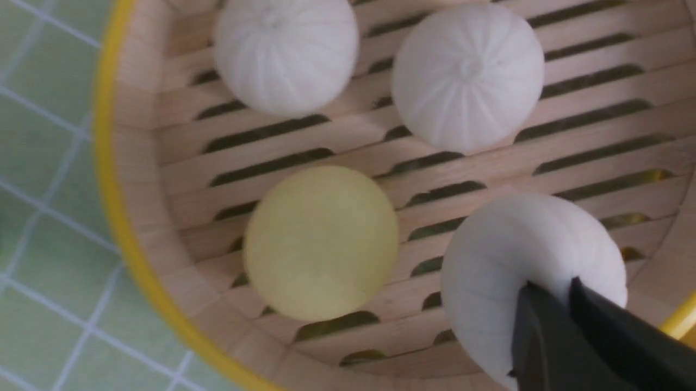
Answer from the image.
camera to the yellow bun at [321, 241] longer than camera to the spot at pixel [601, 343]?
Yes
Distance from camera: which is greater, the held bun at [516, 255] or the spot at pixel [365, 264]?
The spot at pixel [365, 264]
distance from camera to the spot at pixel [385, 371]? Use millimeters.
About 194mm
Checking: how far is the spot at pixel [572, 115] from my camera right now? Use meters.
About 0.191m
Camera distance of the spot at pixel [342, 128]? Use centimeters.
About 20.2cm
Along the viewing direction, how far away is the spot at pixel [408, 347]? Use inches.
About 7.7in
